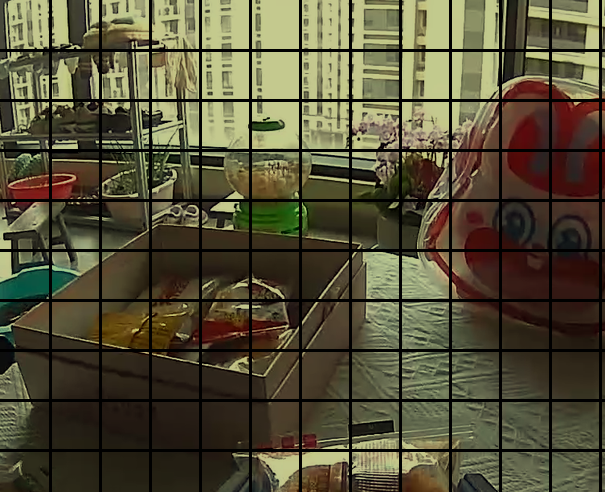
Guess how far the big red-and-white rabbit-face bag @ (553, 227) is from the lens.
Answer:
0.449 m
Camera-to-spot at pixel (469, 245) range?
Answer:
0.495 m
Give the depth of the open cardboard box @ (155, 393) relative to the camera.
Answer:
0.345 m
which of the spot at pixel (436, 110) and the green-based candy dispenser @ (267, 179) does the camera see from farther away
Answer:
the spot at pixel (436, 110)
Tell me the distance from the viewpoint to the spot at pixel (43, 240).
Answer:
1.892 m
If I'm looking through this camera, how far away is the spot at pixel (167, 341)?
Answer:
0.418 m
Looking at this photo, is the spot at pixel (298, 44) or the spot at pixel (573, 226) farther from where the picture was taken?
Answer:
the spot at pixel (298, 44)
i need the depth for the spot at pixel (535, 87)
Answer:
0.450 m
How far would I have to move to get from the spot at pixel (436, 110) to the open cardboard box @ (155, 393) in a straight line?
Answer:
2.004 m
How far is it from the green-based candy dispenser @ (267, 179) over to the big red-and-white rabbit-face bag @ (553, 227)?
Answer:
0.272 m
